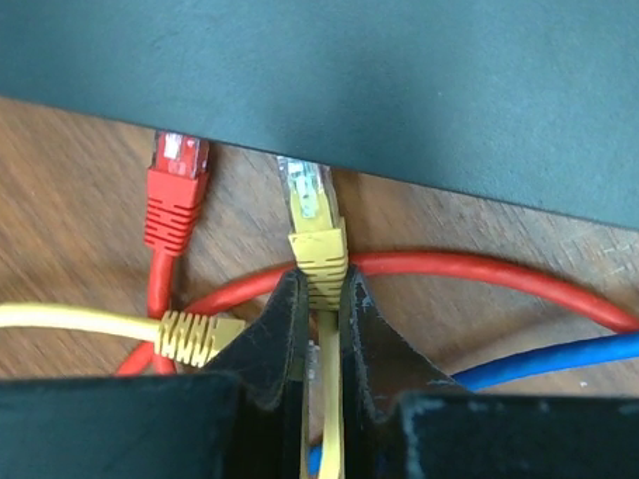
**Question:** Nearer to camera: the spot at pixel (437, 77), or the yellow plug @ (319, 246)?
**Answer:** The spot at pixel (437, 77), I think.

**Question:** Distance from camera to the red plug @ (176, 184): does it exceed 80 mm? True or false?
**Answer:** true

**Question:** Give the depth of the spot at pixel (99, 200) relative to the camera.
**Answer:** It's about 15.8 cm away.

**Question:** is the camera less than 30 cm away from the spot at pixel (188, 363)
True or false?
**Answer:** true

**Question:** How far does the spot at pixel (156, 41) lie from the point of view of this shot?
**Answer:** Around 11.2 cm.

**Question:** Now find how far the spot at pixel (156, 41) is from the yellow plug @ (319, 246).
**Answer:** approx 5.8 cm

